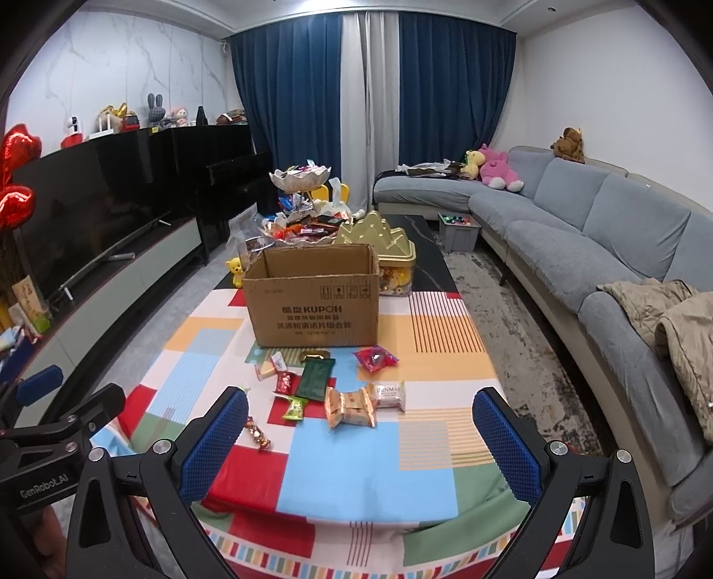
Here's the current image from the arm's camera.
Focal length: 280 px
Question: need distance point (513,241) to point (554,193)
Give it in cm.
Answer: 88.0

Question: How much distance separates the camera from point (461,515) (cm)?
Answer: 24.7

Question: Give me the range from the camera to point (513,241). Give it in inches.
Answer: 46.8

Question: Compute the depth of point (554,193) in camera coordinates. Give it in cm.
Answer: 151.3

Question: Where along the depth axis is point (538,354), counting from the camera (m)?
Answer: 0.994

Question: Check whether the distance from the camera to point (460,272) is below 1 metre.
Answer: nope

